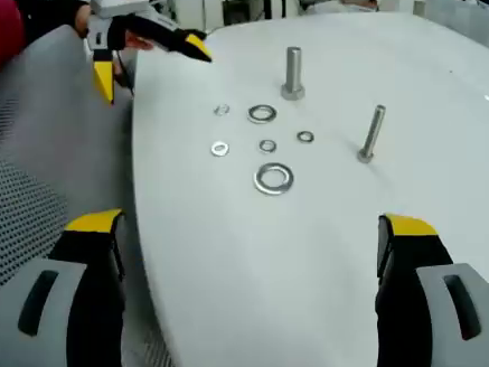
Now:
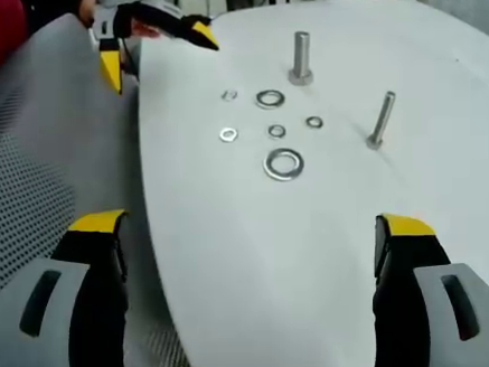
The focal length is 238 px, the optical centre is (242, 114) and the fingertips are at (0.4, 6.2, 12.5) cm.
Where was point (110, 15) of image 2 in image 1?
[104, 26]
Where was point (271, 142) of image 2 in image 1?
[262, 157]
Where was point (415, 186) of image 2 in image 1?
[407, 198]
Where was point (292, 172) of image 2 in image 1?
[282, 186]
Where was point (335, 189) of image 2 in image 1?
[325, 203]
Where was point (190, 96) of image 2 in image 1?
[183, 110]
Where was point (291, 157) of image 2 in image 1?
[281, 171]
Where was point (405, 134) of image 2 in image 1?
[397, 147]
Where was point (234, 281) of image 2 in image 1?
[225, 292]
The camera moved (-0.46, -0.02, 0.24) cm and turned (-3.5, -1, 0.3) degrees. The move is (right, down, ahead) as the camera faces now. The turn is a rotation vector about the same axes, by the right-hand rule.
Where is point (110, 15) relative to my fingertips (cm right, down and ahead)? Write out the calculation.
In image 1: (104, 26)
Lens distortion: too large to triangulate
Depth: about 23.2 cm
Right of the camera: about -15.5 cm
Down from the camera: about -11.7 cm
From the fingertips = (right, down, depth) - fingertips = (-15.5, -11.7, 23.2) - (0.4, 6.2, 12.5) = (-15.9, -17.9, 10.7) cm
Between the fingers? no
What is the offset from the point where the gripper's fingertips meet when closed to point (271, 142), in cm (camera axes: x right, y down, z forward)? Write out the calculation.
In image 1: (262, 157)
Lens distortion: small
With the camera's turn undone = (262, 157) rotated by (3.5, 1, -0.3) degrees = (266, 142)
Shift in x = 266 - 271 = -5 px, too small to triangulate
Depth: about 23.1 cm
Right of the camera = (x - centre x) * depth / focal length = (271 - 242) * 23.1 / 238 = 2.8 cm
Down from the camera = (y - centre y) * depth / focal length = (142 - 114) * 23.1 / 238 = 2.7 cm
From the fingertips = (right, down, depth) - fingertips = (2.8, 2.7, 23.1) - (0.4, 6.2, 12.5) = (2.4, -3.5, 10.6) cm
Between the fingers? no
